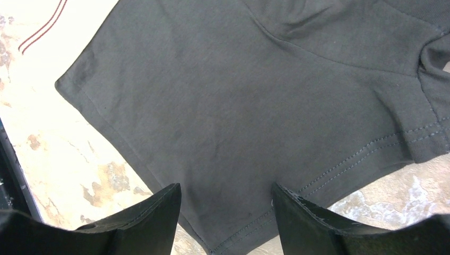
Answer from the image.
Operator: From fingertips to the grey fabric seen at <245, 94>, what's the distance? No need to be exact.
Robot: roughly 60 millimetres
